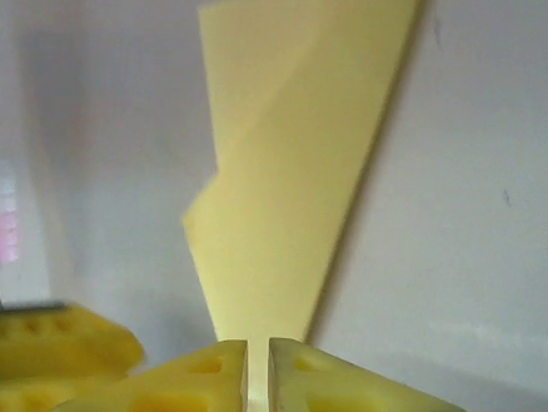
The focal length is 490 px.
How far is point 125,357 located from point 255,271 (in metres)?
0.06

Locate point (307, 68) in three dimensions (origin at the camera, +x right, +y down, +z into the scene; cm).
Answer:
(1.0, -4.1, 14.4)

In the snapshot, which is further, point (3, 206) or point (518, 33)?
point (3, 206)

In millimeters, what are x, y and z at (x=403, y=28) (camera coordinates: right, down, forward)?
(31, -43, 118)

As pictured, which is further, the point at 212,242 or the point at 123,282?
the point at 123,282

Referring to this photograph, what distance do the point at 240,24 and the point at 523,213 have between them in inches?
4.11

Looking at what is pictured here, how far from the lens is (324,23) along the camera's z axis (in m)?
0.14

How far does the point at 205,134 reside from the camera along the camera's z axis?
0.19 meters

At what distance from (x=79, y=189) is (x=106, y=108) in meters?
0.09

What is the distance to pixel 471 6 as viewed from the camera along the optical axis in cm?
10.5

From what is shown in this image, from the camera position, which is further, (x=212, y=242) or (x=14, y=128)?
(x=14, y=128)

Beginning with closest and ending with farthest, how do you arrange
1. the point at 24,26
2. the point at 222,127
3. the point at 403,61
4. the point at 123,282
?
the point at 403,61
the point at 222,127
the point at 123,282
the point at 24,26

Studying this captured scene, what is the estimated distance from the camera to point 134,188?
0.26 metres

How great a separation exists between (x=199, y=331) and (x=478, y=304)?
0.15m

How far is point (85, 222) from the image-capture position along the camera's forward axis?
328 mm

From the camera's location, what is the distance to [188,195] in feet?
0.70

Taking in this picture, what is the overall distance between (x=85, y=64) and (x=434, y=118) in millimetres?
215

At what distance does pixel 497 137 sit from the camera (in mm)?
108

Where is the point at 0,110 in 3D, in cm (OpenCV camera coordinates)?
(-25.5, -8.8, 44.1)

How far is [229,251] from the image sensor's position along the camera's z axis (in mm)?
198

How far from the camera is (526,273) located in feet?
0.36

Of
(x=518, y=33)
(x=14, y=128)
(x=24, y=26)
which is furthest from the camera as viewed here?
(x=14, y=128)

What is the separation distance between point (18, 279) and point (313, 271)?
0.50 m
